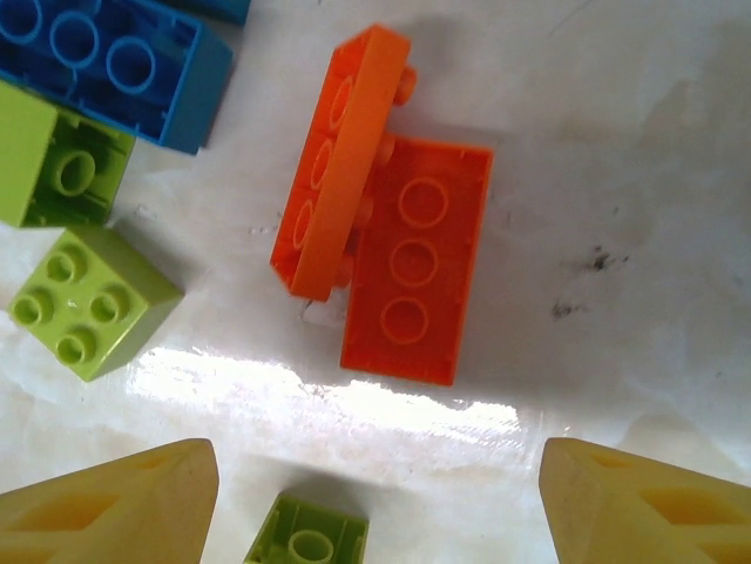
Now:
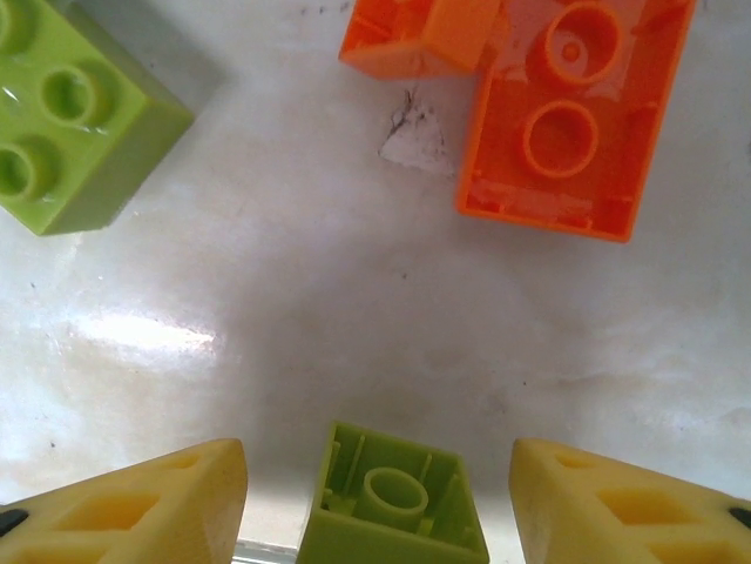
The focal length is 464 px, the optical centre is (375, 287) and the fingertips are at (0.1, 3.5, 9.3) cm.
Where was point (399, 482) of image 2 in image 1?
[315, 541]
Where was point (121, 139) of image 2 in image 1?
[134, 326]
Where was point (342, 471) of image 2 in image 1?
[284, 531]
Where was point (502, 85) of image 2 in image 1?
[365, 288]
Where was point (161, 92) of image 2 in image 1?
[160, 287]
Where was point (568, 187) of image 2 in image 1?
[412, 350]
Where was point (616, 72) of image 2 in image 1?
[437, 279]
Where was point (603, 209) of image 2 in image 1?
[434, 365]
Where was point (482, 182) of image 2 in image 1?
[355, 348]
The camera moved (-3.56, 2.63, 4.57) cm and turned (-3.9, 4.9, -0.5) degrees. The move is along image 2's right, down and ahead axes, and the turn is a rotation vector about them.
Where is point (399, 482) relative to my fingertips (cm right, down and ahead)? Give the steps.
In image 1: (315, 541)
Lens distortion: small
Corrected for the turn = (315, 541) rotated by (3.9, -4.9, 0.5) degrees = (275, 504)
Disparity in x = 275 - 399 = -124 px
Pixels from centre = 275 - 375 = -100 px
Depth = (focal length * move right - pixels from centre * move ahead) / disparity = (464 * (-3.56) - (-100) * 4.57) / (-124) = (-1651.84 - (-457)) / (-124) = -1194.84 / (-124) = 9.6 cm
Right of the camera = (x - centre x) * depth / focal length = (399 - 375) * 9.6 / 464 = 0.5 cm
Down from the camera = (y - centre y) * depth / focal length = (482 - 287) * 9.6 / 464 = 4.0 cm
Offset = (right, down, depth) - fingertips = (0.5, 4.0, 9.6) - (0.1, 3.5, 9.3) = (0.4, 0.5, 0.3) cm
Between the fingers? yes
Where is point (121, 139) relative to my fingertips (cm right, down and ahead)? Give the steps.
In image 1: (134, 326)
Lens distortion: small
Corrected for the turn = (134, 326) rotated by (3.9, -4.9, 0.5) degrees = (82, 293)
Disparity in y = 293 - 139 = 154 px
Pixels from centre = 293 - 287 = 6 px
Depth = (focal length * move down - pixels from centre * move ahead) / disparity = (464 * 2.63 - 6 * 4.57) / 154 = (1220.32 - 27.42) / 154 = 1192.9 / 154 = 7.7 cm
Right of the camera = (x - centre x) * depth / focal length = (121 - 375) * 7.7 / 464 = -4.2 cm
Down from the camera = (y - centre y) * depth / focal length = (139 - 287) * 7.7 / 464 = -2.5 cm
Offset = (right, down, depth) - fingertips = (-4.2, -2.5, 7.7) - (0.1, 3.5, 9.3) = (-4.3, -6.0, -1.6) cm
Between the fingers? no
